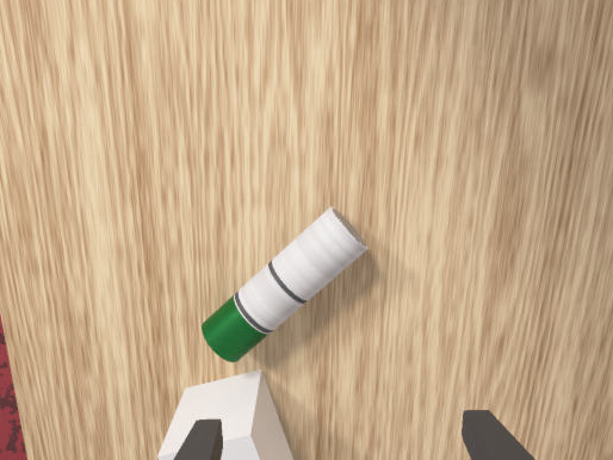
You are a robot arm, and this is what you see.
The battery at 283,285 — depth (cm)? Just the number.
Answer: 18.7
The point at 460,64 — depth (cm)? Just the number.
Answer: 18.5
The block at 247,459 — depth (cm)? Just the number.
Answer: 18.1
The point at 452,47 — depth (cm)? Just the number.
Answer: 18.4
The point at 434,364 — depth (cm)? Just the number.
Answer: 21.8
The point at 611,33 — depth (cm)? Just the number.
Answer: 18.2
